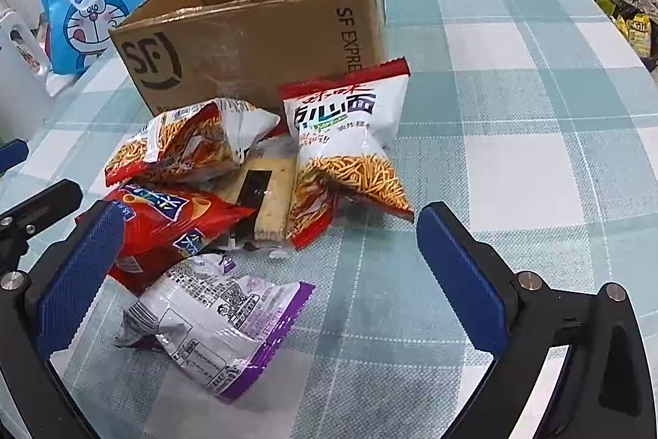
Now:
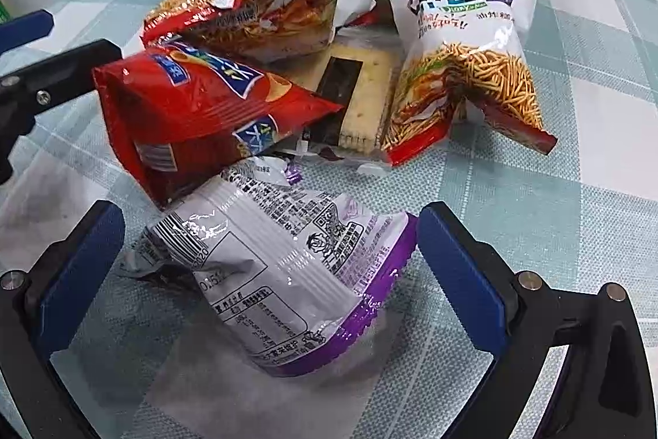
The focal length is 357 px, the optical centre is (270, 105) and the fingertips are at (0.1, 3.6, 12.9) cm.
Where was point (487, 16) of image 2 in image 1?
[345, 127]
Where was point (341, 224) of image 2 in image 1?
[244, 296]
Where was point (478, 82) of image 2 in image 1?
[341, 181]
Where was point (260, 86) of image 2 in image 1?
[185, 210]
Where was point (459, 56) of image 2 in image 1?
[321, 167]
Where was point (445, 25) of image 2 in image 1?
[313, 142]
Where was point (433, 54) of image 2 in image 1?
[304, 167]
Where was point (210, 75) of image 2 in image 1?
[149, 210]
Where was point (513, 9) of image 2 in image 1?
[374, 111]
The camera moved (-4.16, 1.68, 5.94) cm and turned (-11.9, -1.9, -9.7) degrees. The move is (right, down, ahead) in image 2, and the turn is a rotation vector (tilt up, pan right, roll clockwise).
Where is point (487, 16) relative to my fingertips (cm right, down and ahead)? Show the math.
In image 1: (345, 127)
Lens distortion: too large to triangulate
Depth ~ 12.3 cm
Right of the camera ~ 8.9 cm
Down from the camera ~ -3.6 cm
From the fingertips = (right, down, depth) - fingertips = (8.9, -3.6, 12.3) - (0.1, 3.6, 12.9) = (8.8, -7.2, -0.6) cm
Between the fingers? no
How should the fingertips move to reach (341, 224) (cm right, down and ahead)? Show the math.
In image 1: (244, 296)
Lens distortion: too large to triangulate
Depth ~ 10.4 cm
Right of the camera ~ 2.2 cm
Down from the camera ~ 3.7 cm
From the fingertips = (right, down, depth) - fingertips = (2.2, 3.7, 10.4) - (0.1, 3.6, 12.9) = (2.1, 0.1, -2.5) cm
Between the fingers? maybe
